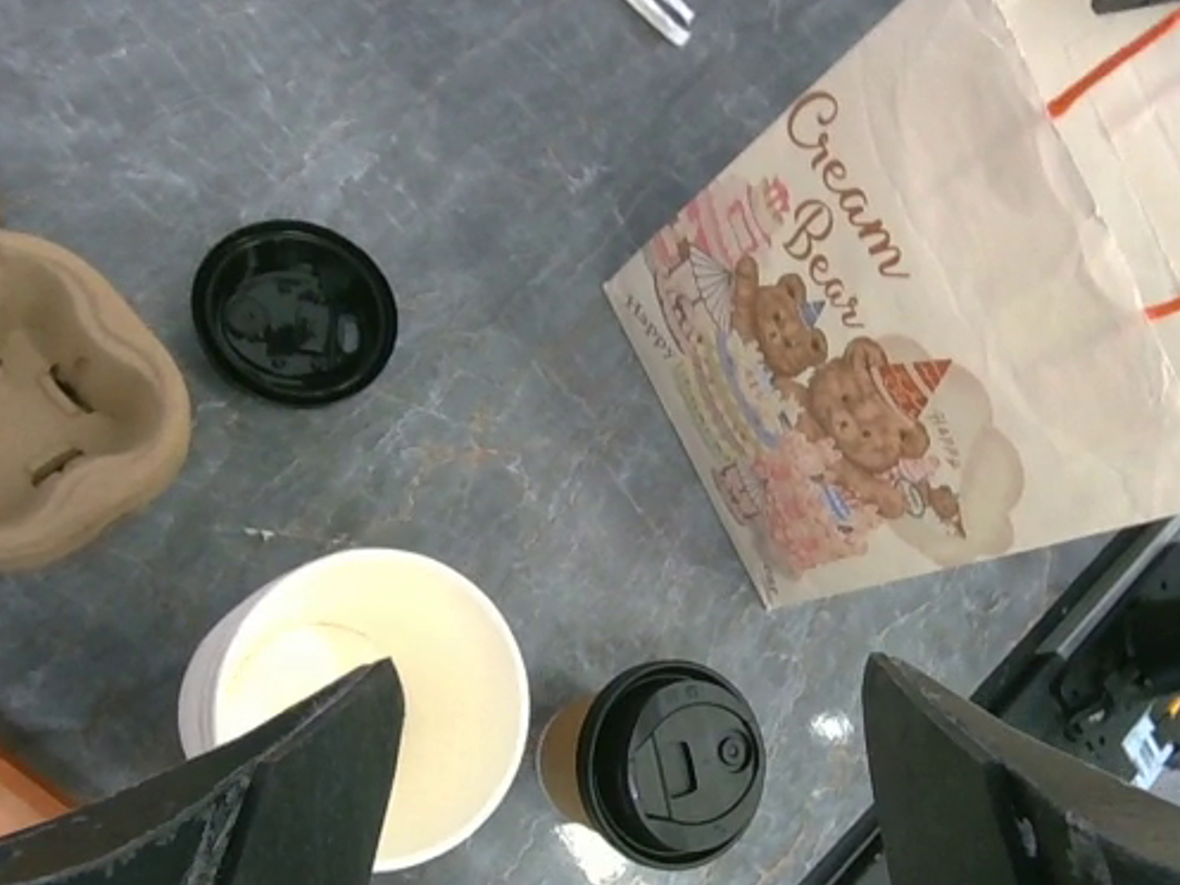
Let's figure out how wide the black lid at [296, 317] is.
89 millimetres
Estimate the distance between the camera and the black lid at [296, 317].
440 millimetres
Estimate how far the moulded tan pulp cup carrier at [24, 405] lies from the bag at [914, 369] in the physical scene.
353 millimetres
